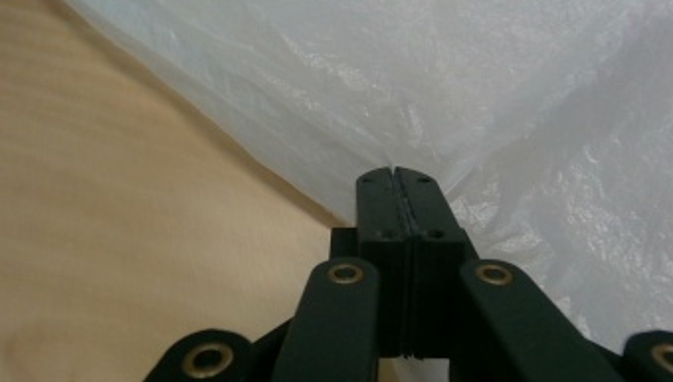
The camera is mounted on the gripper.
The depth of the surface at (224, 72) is 14.0 centimetres.
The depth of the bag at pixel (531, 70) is 15.4 centimetres.
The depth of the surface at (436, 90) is 14.1 centimetres.
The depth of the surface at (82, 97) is 15.1 centimetres.
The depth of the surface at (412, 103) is 13.5 centimetres.
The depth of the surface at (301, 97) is 13.3 centimetres.
